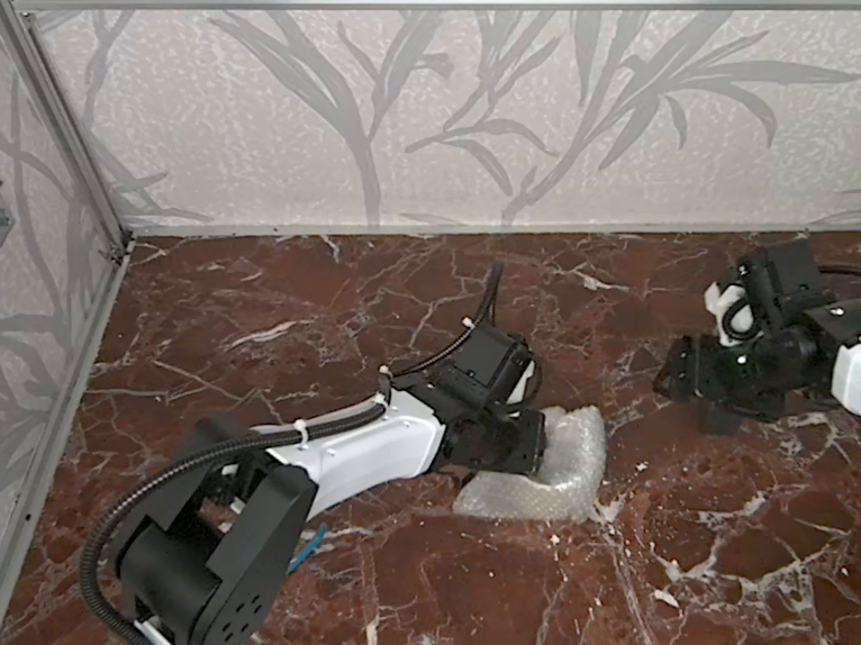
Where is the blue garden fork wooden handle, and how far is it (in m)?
(318, 532), 0.923 m
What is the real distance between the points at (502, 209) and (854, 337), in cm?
69.3
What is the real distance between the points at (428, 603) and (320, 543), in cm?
13.9
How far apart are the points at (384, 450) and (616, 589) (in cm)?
40.5
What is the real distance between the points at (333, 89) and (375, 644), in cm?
68.2
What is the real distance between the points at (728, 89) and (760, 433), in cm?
44.9
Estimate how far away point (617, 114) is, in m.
1.128
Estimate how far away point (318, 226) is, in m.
1.262
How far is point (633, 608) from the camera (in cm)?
88.1
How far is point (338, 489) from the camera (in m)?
0.579
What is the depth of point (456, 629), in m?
0.867
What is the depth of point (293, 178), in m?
1.201
